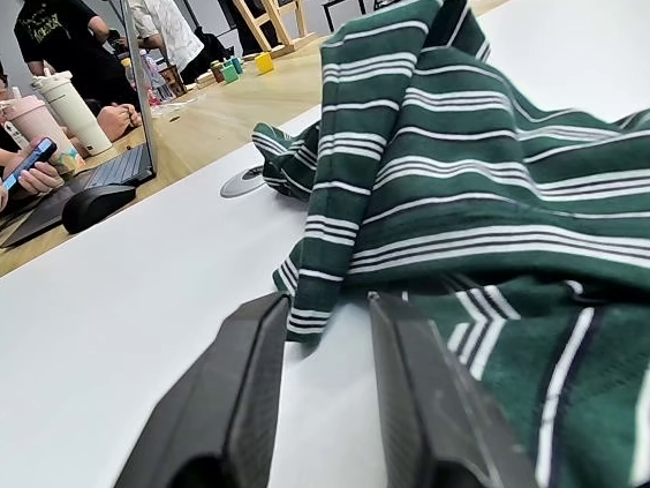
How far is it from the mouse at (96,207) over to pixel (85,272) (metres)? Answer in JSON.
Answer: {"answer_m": 0.161}
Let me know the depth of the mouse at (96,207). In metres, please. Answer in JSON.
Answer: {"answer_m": 0.417}
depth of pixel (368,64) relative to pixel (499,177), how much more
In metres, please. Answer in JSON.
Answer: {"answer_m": 0.029}
